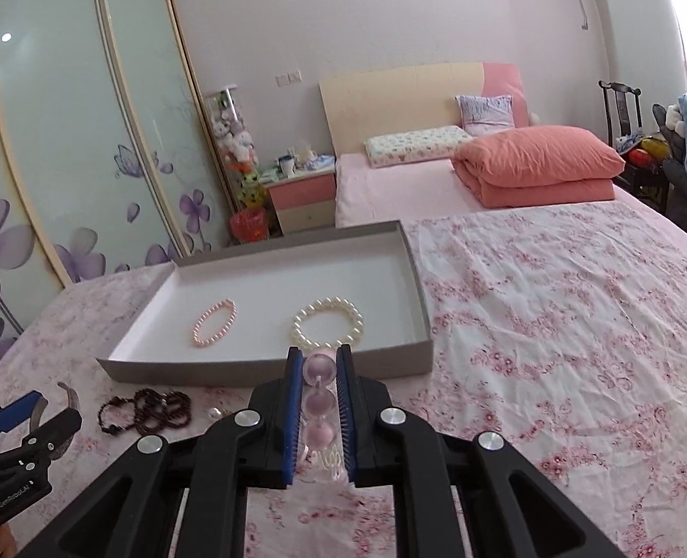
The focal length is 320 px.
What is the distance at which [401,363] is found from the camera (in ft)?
0.705

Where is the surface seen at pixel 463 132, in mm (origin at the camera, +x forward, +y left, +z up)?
(1743, -760, 906)

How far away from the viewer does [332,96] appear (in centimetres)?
188.4

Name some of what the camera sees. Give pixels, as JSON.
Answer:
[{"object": "pink bead bracelet", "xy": [319, 400]}]

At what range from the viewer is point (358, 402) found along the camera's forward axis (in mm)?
80

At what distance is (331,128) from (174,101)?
1.073m

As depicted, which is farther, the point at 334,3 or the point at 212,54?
the point at 212,54

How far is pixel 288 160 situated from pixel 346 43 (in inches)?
36.76

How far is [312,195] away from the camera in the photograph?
6.470 feet

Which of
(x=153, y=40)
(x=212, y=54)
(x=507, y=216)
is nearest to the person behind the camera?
(x=507, y=216)

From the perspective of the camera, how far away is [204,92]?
1.880m

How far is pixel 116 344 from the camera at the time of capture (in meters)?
0.283

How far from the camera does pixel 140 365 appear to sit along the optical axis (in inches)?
9.31

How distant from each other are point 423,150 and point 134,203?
1546mm

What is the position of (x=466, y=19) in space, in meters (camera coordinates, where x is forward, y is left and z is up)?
(1.558, -0.909, 1.805)

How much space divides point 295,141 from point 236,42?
884mm

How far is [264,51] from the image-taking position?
1.743 meters

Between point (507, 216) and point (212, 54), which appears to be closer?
point (507, 216)
